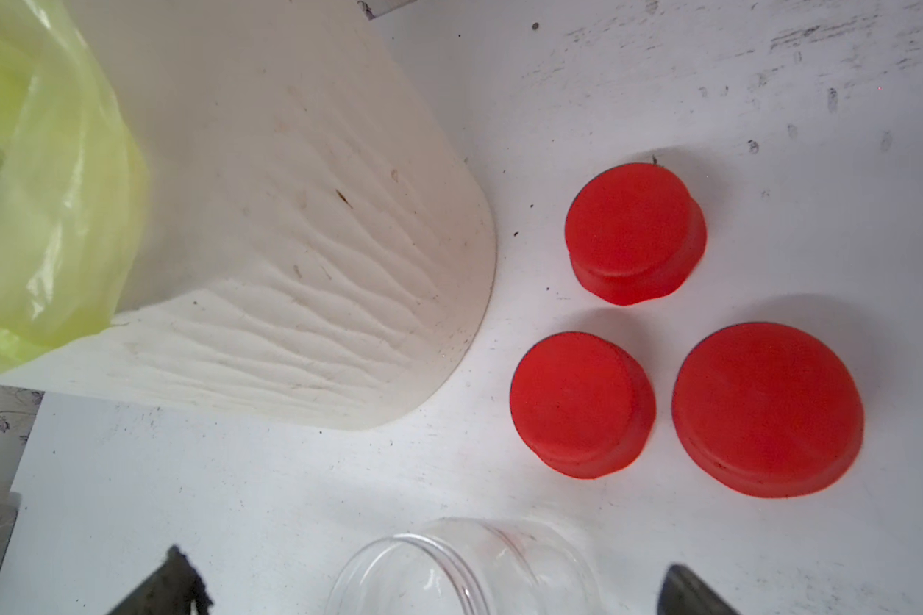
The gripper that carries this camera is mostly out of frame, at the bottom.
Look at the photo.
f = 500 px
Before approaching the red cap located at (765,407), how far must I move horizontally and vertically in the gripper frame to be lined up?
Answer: Right 14.2 centimetres, down 3.7 centimetres.
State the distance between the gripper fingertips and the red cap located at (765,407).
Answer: About 18.1 centimetres.
